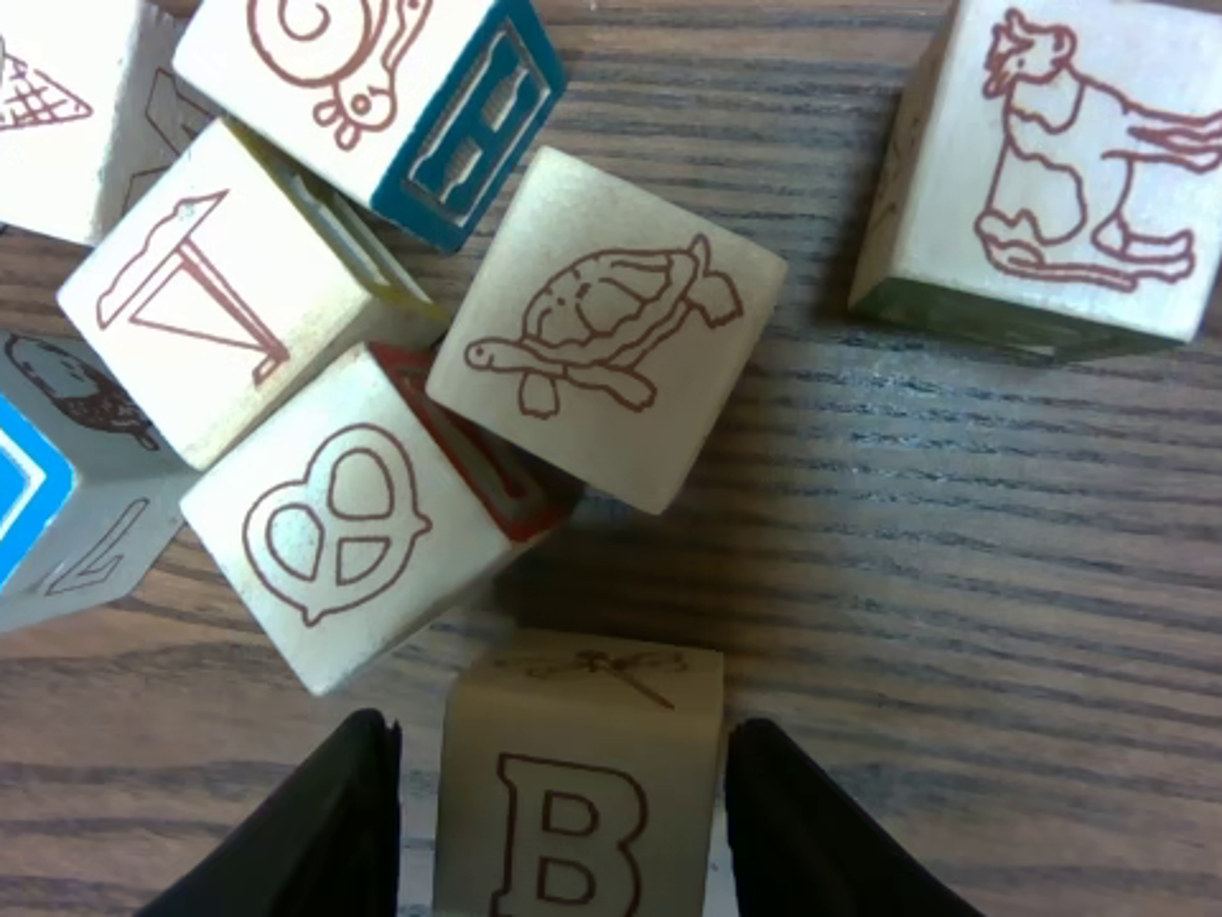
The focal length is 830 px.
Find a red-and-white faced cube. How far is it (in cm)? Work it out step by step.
Position in the image: (370, 505)
Endpoints: (293, 401), (448, 602)
Span in the image = sqrt((448 - 293)^2 + (602 - 401)^2) = 254 px
True span ≈ 2.9 cm
Depth = focal length * true span / span in the image = 830 * 2.9 / 254 = 9.5 cm
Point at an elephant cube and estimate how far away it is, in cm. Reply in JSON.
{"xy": [1, 482], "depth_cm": 10.1}
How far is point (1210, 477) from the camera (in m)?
0.10
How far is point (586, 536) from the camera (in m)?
0.12
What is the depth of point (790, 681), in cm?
11.5
